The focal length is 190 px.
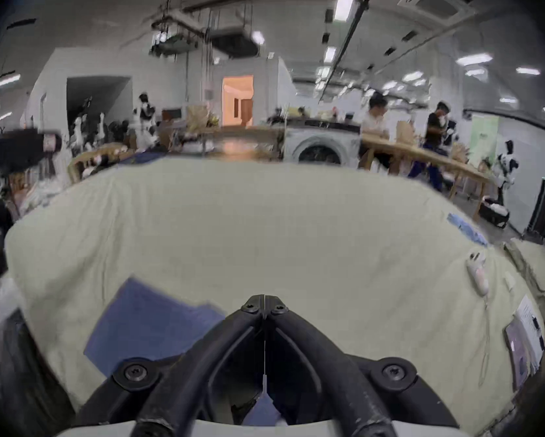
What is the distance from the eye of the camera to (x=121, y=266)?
0.254 m

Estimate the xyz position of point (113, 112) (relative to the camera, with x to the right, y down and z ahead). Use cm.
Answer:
(-444.8, -299.7, 336.7)

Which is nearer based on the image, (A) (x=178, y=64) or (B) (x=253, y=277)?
(B) (x=253, y=277)

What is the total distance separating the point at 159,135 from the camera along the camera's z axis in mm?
3735

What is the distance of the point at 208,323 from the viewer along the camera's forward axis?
0.198 metres

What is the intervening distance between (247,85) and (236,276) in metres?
6.920

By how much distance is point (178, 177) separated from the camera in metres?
0.685

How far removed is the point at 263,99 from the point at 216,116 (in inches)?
180.15

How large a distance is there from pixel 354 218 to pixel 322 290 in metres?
0.259

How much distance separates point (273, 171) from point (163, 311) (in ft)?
2.328

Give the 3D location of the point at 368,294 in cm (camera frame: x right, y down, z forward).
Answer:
(14.8, 11.7, 24.7)

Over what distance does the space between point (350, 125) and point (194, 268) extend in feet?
4.551

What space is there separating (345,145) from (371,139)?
0.782ft

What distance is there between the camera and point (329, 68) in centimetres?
582.6

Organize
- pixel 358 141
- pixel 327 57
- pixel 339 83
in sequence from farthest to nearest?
pixel 339 83
pixel 327 57
pixel 358 141

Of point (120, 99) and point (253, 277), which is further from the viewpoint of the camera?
point (120, 99)

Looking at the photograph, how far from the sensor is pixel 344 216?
0.463 m

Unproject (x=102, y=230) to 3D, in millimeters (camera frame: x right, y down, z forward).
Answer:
(-424, 32, 334)

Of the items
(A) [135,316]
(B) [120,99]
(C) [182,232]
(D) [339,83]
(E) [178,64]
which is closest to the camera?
(A) [135,316]

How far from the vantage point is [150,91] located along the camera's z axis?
142.26 inches

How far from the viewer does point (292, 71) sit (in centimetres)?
620.2

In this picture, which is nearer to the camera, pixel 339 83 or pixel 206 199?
pixel 206 199

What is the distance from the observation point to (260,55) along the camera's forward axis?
4.631 metres
